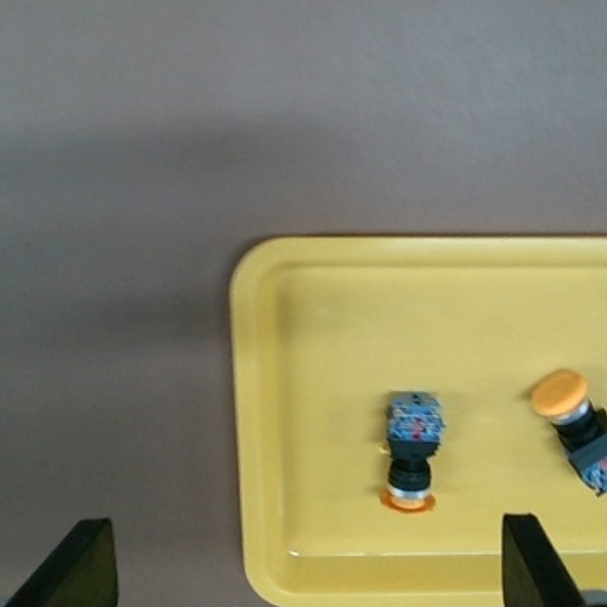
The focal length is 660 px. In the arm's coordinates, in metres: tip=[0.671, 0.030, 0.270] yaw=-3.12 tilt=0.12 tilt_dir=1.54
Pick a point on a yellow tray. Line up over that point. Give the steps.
Yellow tray: pixel (346, 323)
Going straight down, the gripper lands at: (333, 282)
Gap right in the picture ≈ 0.007 m
Gap up in the picture ≈ -0.028 m
Picture right, in the arm's axes = (cos(yaw), sin(yaw)) = (cos(-3.12), sin(-3.12)) = (-1.000, -0.022)
Picture up, in the arm's axes = (-sin(yaw), cos(yaw)) = (0.022, -1.000)
Move = gap right * picture right + gap up * picture up = 0.007 * (-1.000, -0.022) + (-0.028) * (0.022, -1.000) = (-0.008, 0.028) m
New position = tip + move = (0.671, 0.030) + (-0.008, 0.028) = (0.663, 0.058) m
Distance to move = sqrt((-0.008)^2 + 0.028^2) = 0.029 m
Lined up to begin with (within 0.02 m)? 0.029 >= 0.02, so no
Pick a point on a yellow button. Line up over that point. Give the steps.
Yellow button: pixel (558, 395)
Going straight down, the gripper lands at: (333, 282)
Gap right in the picture ≈ 0.142 m
Gap up in the picture ≈ -0.071 m
Picture right, in the arm's axes = (cos(yaw), sin(yaw)) = (cos(-3.12), sin(-3.12)) = (-1.000, -0.022)
Picture up, in the arm's axes = (-sin(yaw), cos(yaw)) = (0.022, -1.000)
Move = gap right * picture right + gap up * picture up = 0.142 * (-1.000, -0.022) + (-0.071) * (0.022, -1.000) = (-0.144, 0.068) m
New position = tip + move = (0.671, 0.030) + (-0.144, 0.068) = (0.527, 0.098) m
Distance to move = sqrt((-0.144)^2 + 0.068^2) = 0.159 m
Lined up to begin with (within 0.02 m)? 0.159 >= 0.02, so no
